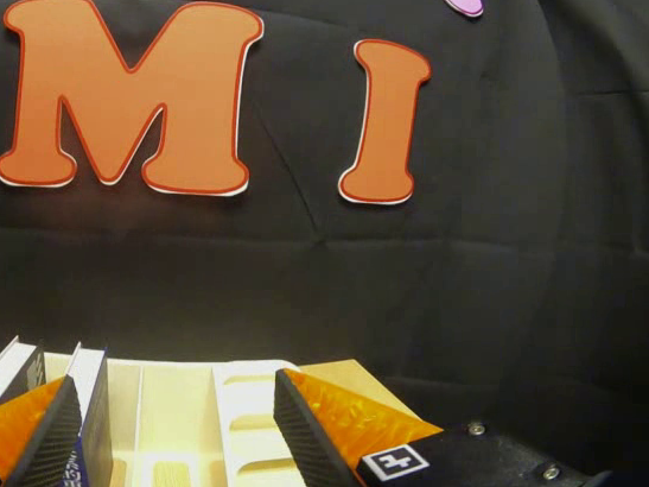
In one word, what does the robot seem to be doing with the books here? Shelving
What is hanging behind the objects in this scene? A dark, creased sheet that looks like fabric hangs behind them.
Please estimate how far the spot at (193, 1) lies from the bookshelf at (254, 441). 61.6cm.
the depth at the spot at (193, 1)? 41.5cm.
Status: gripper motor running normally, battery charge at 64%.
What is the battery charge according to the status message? The battery charge is 64%.
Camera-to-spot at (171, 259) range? 52.6cm.
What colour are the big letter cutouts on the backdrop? The letters are orange with a darker red-orange outline.
